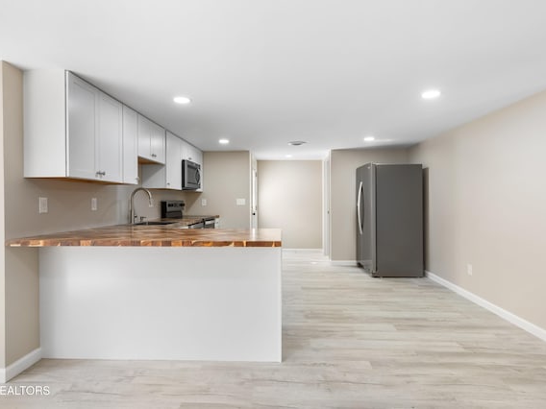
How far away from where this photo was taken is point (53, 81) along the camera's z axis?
229cm

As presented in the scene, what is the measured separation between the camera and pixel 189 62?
2.17 m

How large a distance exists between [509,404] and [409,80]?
225 centimetres

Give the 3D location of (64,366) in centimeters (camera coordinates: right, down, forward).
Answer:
(-151, 117, 235)

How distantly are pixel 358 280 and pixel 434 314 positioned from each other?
1.51m

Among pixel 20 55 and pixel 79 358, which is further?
pixel 79 358

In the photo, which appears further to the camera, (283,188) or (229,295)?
(283,188)

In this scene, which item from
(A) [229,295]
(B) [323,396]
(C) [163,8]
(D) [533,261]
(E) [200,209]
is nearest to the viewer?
(C) [163,8]

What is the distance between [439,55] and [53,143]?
267 cm

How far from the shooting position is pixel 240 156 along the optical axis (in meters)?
6.05

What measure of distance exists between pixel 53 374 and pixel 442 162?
4.92m

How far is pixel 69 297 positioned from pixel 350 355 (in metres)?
2.19

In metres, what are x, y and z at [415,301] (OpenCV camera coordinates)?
(1.69, 1.16, 3.86)

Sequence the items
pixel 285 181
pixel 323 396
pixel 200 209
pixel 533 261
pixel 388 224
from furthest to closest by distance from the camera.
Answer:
pixel 285 181 > pixel 200 209 > pixel 388 224 > pixel 533 261 > pixel 323 396

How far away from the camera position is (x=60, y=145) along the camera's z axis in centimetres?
229

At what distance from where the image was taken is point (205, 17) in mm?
1636

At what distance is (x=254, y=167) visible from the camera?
7050 mm

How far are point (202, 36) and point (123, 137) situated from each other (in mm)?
1629

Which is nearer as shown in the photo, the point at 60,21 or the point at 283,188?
the point at 60,21

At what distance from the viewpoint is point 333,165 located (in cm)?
605

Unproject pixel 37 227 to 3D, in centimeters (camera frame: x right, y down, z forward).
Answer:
(-173, 17, 237)

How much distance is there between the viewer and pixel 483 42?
1.91 metres

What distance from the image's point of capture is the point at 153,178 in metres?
4.13
